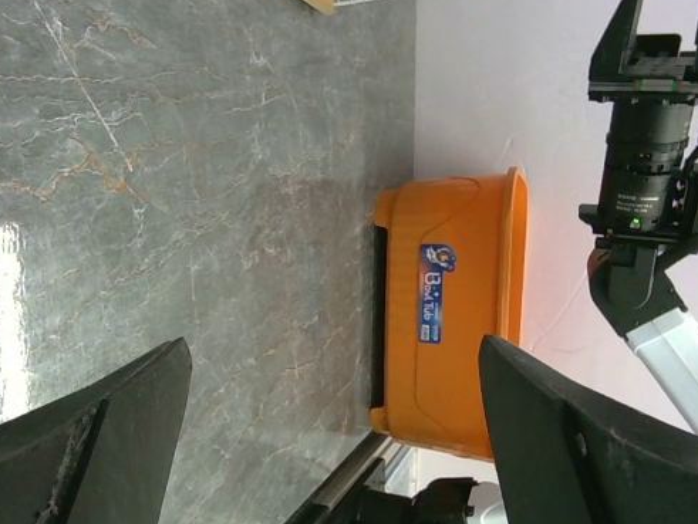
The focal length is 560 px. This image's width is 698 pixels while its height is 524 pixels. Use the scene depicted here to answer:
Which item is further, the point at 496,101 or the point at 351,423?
the point at 496,101

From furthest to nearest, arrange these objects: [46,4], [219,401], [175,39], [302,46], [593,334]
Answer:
[593,334] → [302,46] → [219,401] → [175,39] → [46,4]

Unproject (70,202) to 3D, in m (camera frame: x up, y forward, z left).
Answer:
(0.029, 0.273, 0.138)

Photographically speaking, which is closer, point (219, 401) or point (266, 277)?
point (219, 401)

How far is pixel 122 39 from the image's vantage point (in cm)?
30.3

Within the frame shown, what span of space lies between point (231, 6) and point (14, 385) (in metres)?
0.289

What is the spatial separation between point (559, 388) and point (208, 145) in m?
0.323

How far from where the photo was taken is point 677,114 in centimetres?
41.5

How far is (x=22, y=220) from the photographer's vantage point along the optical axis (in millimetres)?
249

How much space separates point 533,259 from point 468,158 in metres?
0.188

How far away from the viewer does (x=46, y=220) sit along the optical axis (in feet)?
0.855

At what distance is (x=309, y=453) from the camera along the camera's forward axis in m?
0.545

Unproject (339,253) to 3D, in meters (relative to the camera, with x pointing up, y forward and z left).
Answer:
(0.009, 0.600, 0.011)

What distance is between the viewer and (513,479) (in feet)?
0.388

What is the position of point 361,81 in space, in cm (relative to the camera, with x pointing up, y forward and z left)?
(20.8, 64.8, -1.4)

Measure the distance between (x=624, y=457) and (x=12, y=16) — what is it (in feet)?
0.929

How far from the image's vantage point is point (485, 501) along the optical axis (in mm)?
600

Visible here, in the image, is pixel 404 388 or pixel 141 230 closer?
pixel 141 230

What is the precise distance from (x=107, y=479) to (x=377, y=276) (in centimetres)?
63.5

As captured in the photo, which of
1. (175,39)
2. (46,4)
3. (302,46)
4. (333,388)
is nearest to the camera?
(46,4)

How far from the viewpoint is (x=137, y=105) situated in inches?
12.39

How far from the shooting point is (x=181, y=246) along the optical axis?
355 millimetres

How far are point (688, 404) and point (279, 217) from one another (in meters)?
0.382
